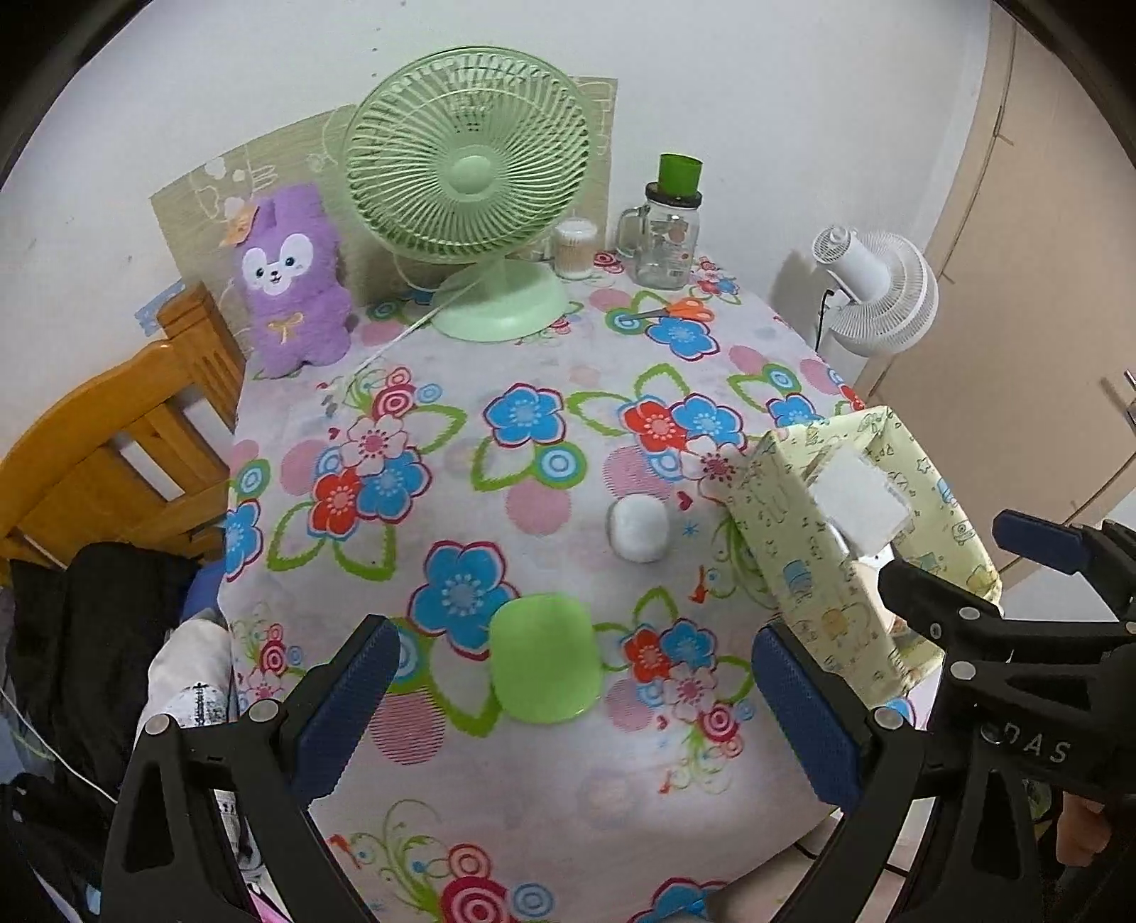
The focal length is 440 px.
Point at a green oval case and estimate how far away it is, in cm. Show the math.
Location: (542, 656)
Edges: (489, 664), (599, 653)
Apparent size = √((599 - 489)² + (664 - 653)²) = 111 px
True size ≈ 7.5 cm
Distance = focal length × true size / apparent size = 440 × 7.5 / 111 = 29.7 cm
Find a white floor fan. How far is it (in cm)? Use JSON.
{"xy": [881, 291], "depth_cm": 61.9}
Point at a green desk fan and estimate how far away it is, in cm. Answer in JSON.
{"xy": [468, 185], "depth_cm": 27.1}
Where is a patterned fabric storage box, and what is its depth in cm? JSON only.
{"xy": [816, 568], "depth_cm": 24.7}
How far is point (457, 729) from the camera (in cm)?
25.8
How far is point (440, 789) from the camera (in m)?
0.234
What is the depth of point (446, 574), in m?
0.320
